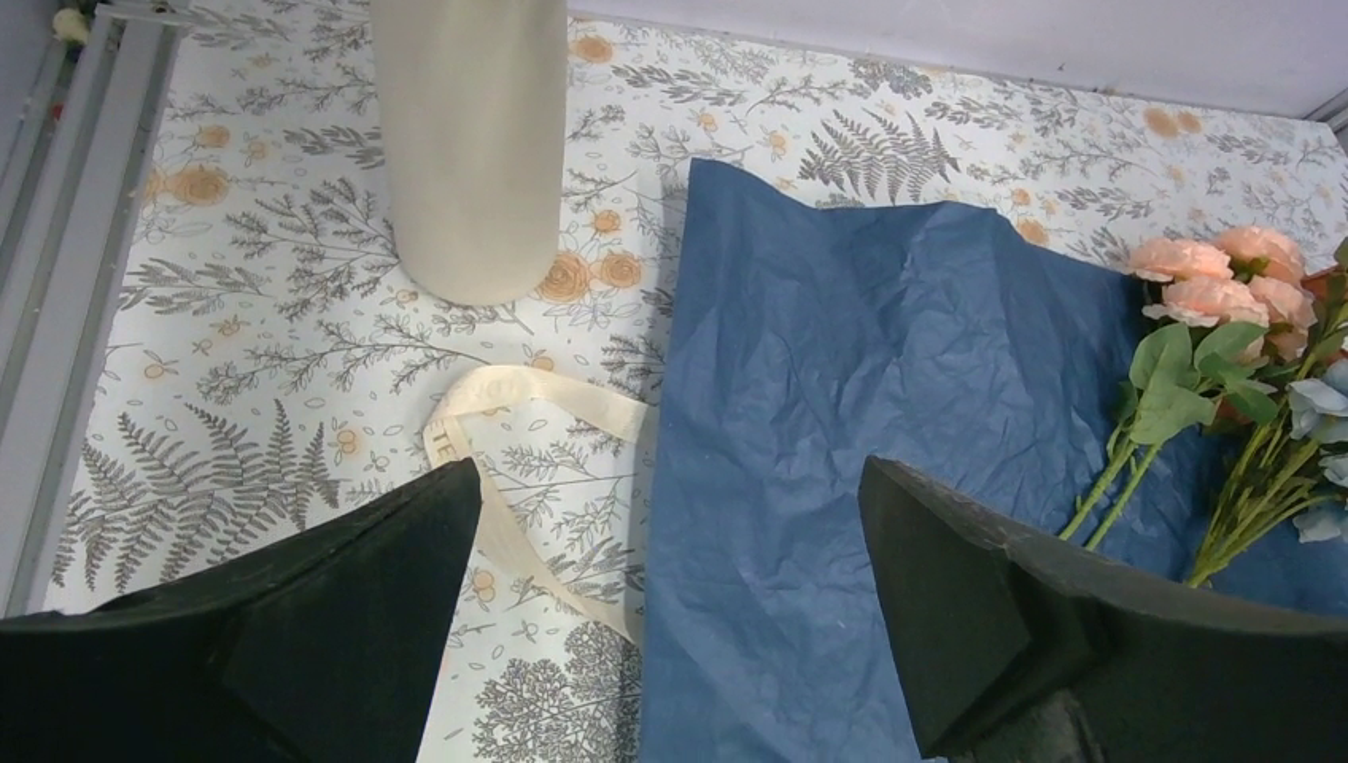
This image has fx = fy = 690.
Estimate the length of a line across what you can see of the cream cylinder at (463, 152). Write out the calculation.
Real size ≈ 8.3 cm
Edge pixels: (387, 152), (561, 152)
Size in pixels = 561 - 387 = 174 px
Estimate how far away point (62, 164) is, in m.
0.41
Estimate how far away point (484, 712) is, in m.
0.34
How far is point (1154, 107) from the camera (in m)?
0.69
